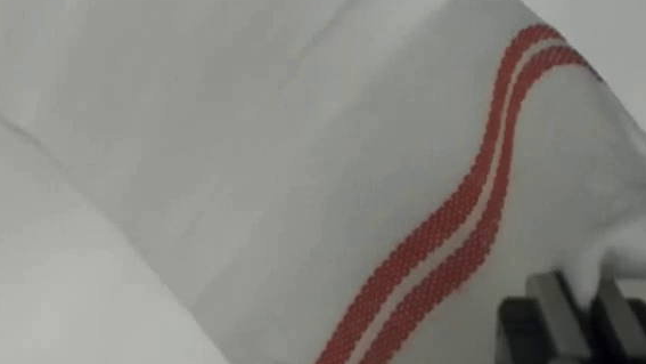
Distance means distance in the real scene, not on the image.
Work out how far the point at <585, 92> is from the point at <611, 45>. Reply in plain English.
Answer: I'd say 8.3 in.
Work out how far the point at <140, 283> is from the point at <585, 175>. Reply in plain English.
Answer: I'd say 11.1 in.
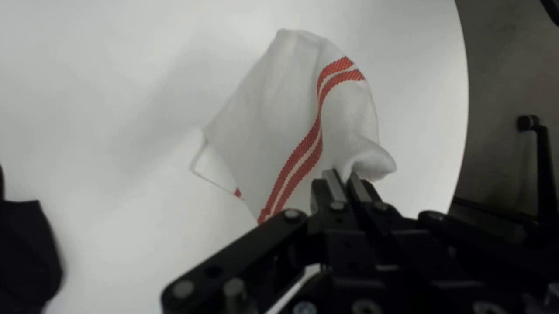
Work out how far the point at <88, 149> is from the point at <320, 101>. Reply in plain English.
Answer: I'd say 14.9 in.
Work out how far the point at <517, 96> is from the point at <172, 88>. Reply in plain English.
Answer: I'd say 54.7 in.
